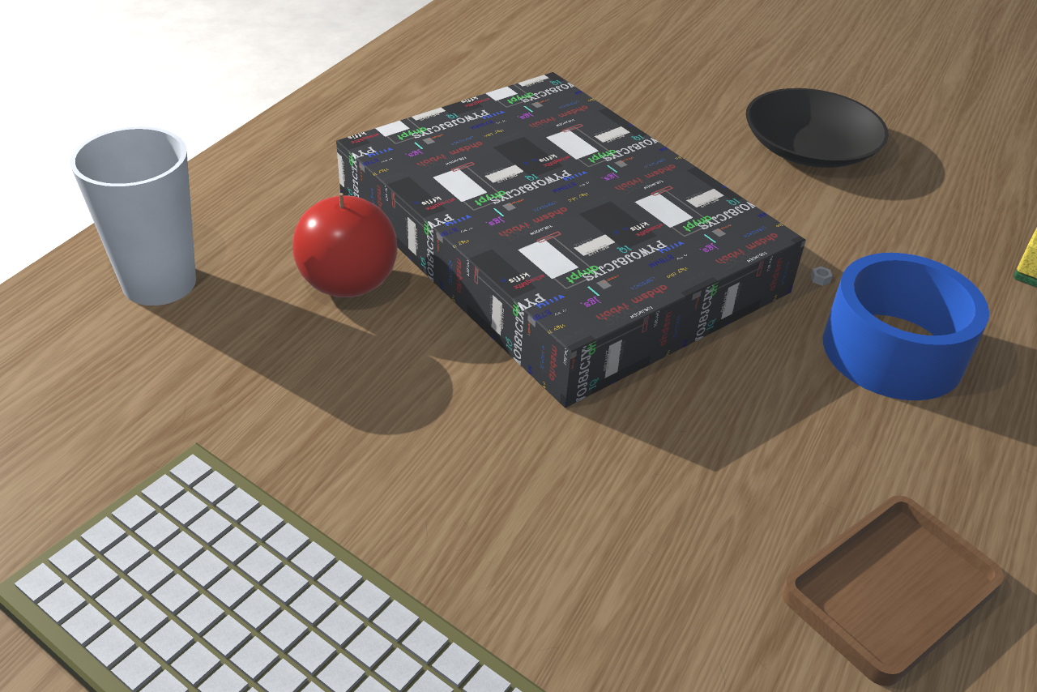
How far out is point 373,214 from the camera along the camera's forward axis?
68.7 centimetres

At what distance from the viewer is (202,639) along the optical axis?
1.637ft

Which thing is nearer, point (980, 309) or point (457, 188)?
point (980, 309)

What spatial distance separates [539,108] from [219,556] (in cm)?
44.7

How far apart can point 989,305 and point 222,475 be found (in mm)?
536

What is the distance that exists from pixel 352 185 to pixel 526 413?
0.253 m

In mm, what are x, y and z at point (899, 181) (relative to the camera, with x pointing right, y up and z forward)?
(315, 135, 857)

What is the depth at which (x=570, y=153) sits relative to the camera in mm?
776

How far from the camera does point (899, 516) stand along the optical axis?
58.9 centimetres

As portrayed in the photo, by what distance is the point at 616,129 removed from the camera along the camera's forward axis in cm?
80.5

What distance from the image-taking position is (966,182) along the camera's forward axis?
2.823 feet

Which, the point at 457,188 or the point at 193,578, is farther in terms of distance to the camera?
the point at 457,188

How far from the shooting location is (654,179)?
29.72 inches

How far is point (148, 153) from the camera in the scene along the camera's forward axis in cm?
68.3

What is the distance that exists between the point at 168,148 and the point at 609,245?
0.971 feet

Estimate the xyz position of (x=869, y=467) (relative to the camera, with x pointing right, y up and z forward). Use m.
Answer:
(0.210, -0.072, 0.620)

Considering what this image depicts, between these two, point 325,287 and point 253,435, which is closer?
point 253,435
